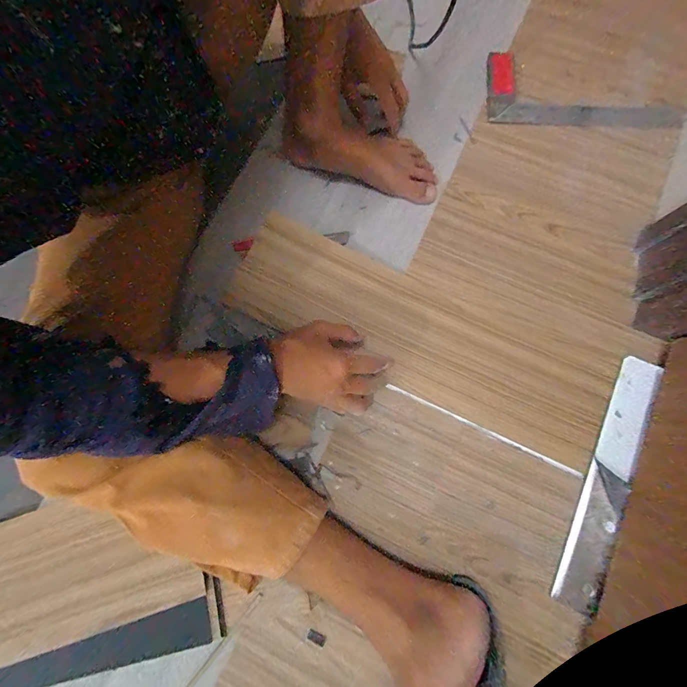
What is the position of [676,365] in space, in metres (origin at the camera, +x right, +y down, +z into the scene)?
(0.458, 0.031, 0.455)

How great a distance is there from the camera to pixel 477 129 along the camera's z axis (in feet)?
1.792

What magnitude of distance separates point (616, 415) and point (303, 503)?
16.44 inches

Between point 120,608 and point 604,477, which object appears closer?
point 120,608

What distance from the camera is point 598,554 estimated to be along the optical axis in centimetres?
39.8

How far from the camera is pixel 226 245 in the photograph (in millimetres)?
464

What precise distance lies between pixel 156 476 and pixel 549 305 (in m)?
0.553

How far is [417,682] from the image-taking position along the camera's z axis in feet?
1.048

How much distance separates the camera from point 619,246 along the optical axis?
49.8 cm

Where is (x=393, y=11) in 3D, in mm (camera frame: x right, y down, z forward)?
(87, -582, 579)

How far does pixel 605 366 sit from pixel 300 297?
43.7 centimetres

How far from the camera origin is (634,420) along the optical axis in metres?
0.433

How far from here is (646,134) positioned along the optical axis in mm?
545

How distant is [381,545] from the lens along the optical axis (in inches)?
16.33

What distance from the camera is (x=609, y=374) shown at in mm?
455

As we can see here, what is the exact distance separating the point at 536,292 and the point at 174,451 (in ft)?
1.714

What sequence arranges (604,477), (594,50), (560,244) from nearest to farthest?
(604,477)
(560,244)
(594,50)

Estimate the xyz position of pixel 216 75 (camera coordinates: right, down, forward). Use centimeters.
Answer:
(-15.0, -31.6, 38.9)

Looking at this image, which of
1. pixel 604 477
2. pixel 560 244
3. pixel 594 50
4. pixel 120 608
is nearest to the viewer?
pixel 120 608

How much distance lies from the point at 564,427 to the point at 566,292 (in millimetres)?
197

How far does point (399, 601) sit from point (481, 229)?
1.654 ft

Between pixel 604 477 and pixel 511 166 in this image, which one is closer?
pixel 604 477

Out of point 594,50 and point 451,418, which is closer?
point 451,418
